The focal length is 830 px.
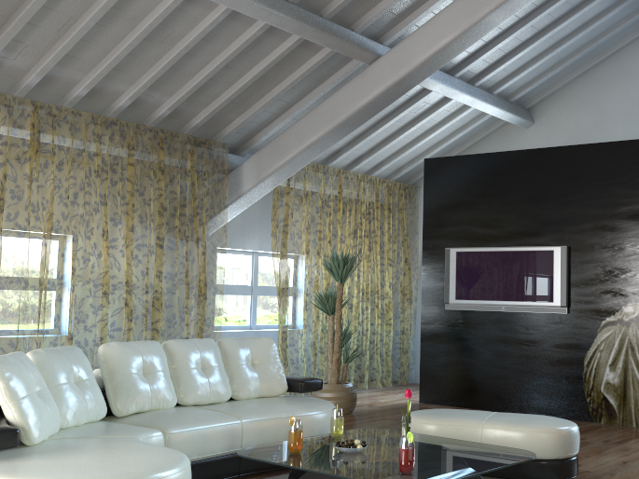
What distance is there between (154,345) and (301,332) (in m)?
9.36

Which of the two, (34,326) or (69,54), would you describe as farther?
(34,326)

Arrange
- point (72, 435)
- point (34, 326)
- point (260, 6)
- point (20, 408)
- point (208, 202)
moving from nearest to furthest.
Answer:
1. point (20, 408)
2. point (72, 435)
3. point (260, 6)
4. point (34, 326)
5. point (208, 202)

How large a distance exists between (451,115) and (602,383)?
11.9 ft

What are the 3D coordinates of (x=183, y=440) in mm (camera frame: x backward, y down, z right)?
(-4576, 1092, -737)

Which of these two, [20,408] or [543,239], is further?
[543,239]

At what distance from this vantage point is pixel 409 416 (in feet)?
14.1

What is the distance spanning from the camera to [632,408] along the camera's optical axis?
726 centimetres

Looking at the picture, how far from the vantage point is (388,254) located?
23.1 m

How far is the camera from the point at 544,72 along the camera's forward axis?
9.26 meters

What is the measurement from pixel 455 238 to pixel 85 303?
5.55 metres

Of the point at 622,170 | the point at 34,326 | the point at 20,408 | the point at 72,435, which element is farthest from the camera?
the point at 34,326

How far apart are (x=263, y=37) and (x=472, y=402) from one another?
411cm

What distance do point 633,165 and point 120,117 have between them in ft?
15.3

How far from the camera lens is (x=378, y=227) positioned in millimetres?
22892

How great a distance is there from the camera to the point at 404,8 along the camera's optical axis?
23.8 ft

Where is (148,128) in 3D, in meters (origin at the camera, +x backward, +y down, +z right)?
(-12.29, -1.63, -2.49)

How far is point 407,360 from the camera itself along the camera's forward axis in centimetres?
2263

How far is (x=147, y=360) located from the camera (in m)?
5.03

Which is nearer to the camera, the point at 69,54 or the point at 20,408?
the point at 20,408

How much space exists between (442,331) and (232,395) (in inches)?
140

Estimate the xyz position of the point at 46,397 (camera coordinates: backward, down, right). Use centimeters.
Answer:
(-414, 77, -133)

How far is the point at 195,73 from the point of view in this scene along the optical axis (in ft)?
23.6
